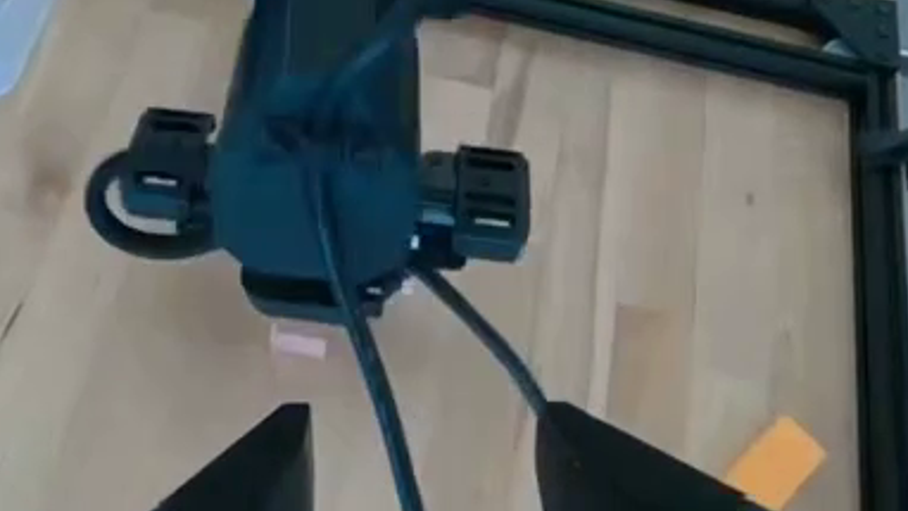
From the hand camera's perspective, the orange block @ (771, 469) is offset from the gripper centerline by 17.2 cm down.
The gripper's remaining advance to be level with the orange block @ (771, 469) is 26.8 cm.
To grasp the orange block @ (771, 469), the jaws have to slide right.
